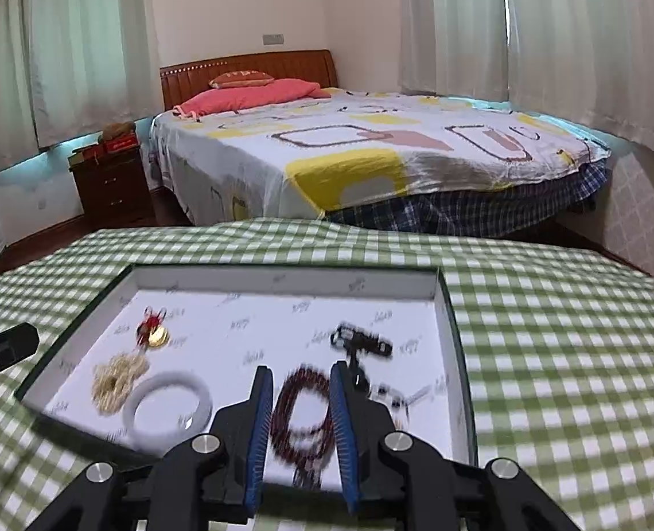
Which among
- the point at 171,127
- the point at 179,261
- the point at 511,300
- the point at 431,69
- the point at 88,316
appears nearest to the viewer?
the point at 88,316

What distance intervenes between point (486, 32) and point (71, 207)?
274.2 cm

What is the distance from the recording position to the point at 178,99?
2.068m

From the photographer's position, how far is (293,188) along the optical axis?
0.514 m

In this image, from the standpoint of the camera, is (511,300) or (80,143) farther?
(80,143)

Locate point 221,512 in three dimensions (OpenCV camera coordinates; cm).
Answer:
(-2.1, 5.1, 5.7)

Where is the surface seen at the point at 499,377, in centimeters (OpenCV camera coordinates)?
(13.4, 8.3, 23.7)

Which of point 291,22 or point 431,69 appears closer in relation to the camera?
point 431,69

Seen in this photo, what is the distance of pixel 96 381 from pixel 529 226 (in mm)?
1119

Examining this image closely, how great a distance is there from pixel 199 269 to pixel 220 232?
6.00 inches

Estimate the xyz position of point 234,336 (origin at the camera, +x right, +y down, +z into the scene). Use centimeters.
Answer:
(-8.0, 6.1, 29.1)

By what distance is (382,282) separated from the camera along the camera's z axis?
1.054 ft

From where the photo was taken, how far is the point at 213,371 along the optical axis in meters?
0.256

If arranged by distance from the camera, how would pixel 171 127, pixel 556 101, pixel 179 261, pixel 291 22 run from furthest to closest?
pixel 291 22
pixel 171 127
pixel 556 101
pixel 179 261

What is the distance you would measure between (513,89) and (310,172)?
1459mm

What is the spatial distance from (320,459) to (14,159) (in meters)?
2.541

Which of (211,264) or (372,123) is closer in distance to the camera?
(211,264)

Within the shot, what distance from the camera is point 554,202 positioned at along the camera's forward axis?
0.972m

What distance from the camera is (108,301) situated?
0.310 meters

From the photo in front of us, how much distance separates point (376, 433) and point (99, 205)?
7.392 ft

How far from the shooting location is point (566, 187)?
38.29 inches

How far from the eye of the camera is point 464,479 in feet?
0.203

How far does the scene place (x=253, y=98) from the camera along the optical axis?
6.218 feet
